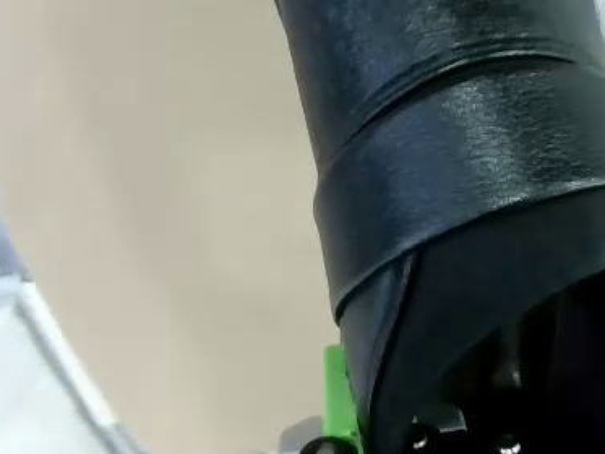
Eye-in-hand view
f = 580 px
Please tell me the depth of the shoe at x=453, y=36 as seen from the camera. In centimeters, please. 9.4 cm
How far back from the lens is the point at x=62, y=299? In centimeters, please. 50.0 cm
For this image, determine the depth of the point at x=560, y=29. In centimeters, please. 9.7 cm
